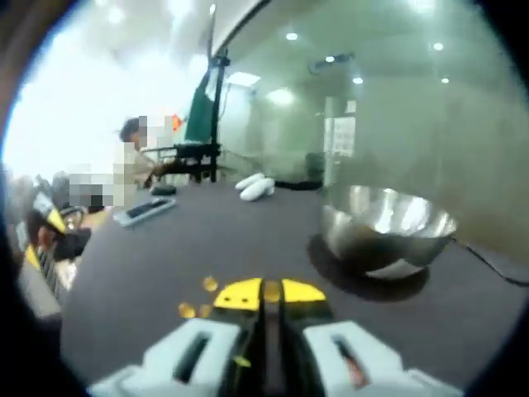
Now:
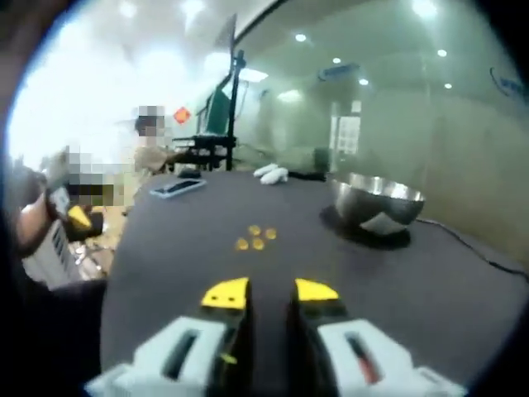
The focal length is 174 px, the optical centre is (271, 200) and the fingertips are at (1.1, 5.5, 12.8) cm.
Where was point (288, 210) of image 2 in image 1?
[272, 232]
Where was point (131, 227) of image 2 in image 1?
[90, 257]
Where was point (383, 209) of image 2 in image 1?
[398, 256]
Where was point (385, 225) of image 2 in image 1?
[401, 273]
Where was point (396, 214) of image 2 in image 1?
[416, 256]
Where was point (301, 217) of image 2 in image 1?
[286, 241]
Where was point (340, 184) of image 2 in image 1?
[334, 212]
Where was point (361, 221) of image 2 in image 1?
[367, 268]
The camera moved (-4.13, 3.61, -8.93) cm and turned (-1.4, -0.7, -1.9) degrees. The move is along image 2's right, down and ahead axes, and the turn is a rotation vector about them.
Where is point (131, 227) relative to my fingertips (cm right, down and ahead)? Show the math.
In image 1: (90, 257)
Lens distortion: too large to triangulate
Depth by eye ≈ 22.1 cm
Right of the camera ≈ -23.6 cm
Down from the camera ≈ 4.5 cm
From the fingertips = (right, down, depth) - fingertips = (-23.6, 4.5, 22.1) - (1.1, 5.5, 12.8) = (-24.7, -1.0, 9.3) cm
Between the fingers? no
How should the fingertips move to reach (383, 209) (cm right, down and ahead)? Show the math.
In image 1: (398, 256)
Lens distortion: too large to triangulate
Depth by eye ≈ 20.2 cm
Right of the camera ≈ 15.4 cm
Down from the camera ≈ 1.3 cm
From the fingertips = (right, down, depth) - fingertips = (15.4, 1.3, 20.2) - (1.1, 5.5, 12.8) = (14.3, -4.2, 7.4) cm
Between the fingers? no
